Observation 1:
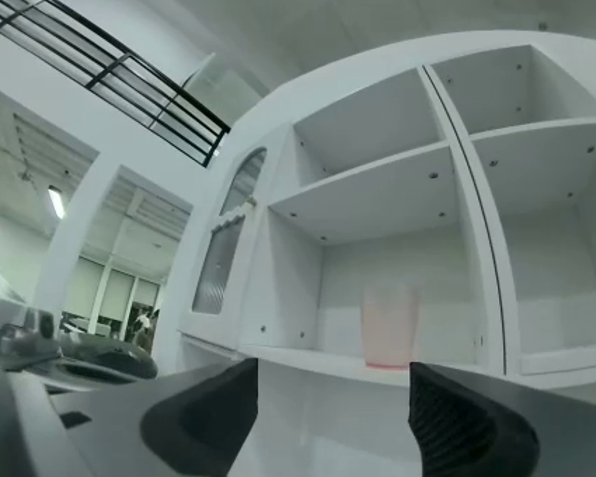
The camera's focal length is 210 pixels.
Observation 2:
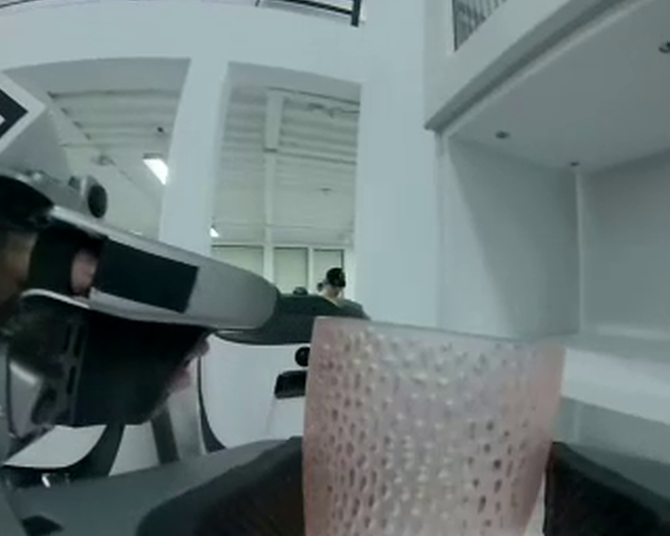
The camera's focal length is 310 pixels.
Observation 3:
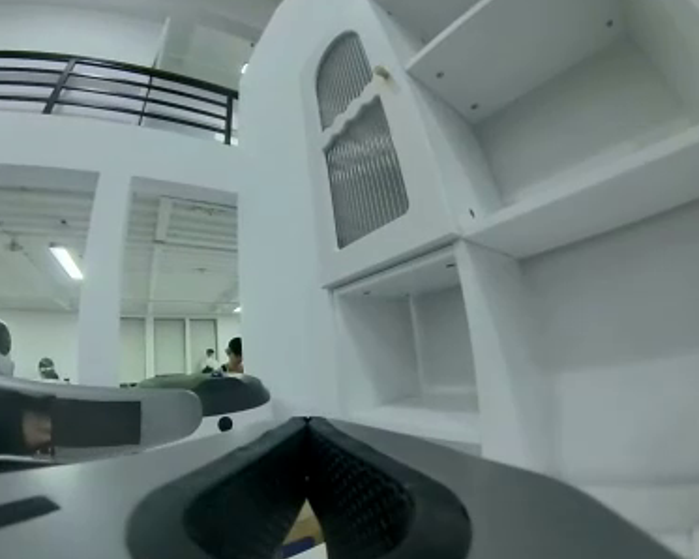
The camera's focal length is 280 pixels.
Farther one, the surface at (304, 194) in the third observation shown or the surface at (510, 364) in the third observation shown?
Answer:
surface at (304, 194) in the third observation shown
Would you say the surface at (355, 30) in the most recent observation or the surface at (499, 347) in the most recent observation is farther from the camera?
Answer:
surface at (355, 30) in the most recent observation
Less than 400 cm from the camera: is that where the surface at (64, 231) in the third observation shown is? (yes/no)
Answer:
Yes
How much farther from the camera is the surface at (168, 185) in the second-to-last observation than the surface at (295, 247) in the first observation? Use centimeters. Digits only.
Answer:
99.6
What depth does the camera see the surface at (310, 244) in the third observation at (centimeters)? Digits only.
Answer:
110.5
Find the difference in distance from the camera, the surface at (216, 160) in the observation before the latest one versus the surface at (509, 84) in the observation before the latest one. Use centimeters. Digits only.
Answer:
145.1
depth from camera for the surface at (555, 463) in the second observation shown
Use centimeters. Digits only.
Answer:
5.8
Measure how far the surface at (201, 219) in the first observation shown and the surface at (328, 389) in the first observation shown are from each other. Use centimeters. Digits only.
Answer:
154.8
